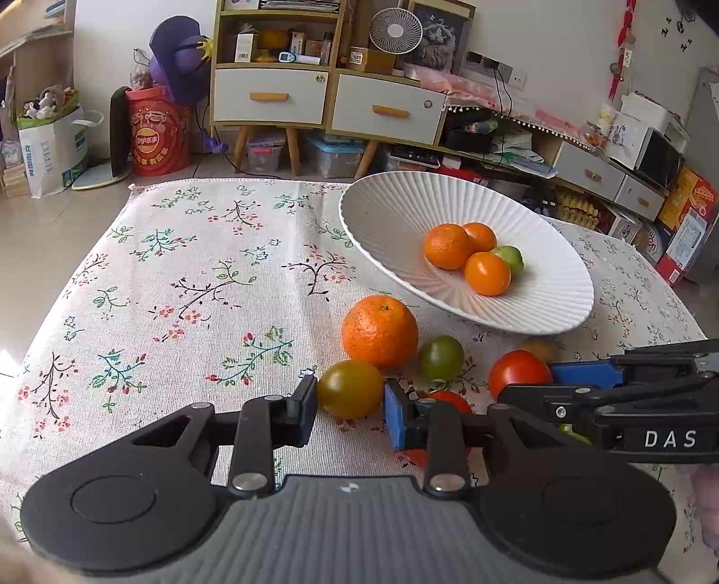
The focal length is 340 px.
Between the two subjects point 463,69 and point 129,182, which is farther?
point 463,69

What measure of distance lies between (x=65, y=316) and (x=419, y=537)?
243 millimetres

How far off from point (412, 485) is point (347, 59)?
1135mm

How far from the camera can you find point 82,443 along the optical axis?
0.383ft

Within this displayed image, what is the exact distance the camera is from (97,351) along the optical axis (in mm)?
157

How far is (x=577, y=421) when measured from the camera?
0.345 ft

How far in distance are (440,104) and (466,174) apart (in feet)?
0.956

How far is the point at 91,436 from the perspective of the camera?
0.398 ft

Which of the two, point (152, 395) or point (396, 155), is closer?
point (152, 395)

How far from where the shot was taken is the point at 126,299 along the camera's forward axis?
7.45 inches

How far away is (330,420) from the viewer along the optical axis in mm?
158

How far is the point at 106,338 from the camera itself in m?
0.165

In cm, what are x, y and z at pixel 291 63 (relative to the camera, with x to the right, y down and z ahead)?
(-17.5, -73.8, 80.6)

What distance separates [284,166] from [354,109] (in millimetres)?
331

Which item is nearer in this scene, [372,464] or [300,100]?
[372,464]

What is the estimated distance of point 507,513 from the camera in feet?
0.145

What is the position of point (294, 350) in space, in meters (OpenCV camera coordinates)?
(-0.031, 0.024, 0.185)

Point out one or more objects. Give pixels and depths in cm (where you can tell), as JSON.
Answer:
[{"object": "small fan", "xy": [396, 32], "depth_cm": 82.9}, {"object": "white paper bag", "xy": [51, 150]}, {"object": "red drum", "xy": [150, 136], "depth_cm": 90.1}, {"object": "round yellow-green tomato", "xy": [351, 388], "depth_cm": 15.0}]
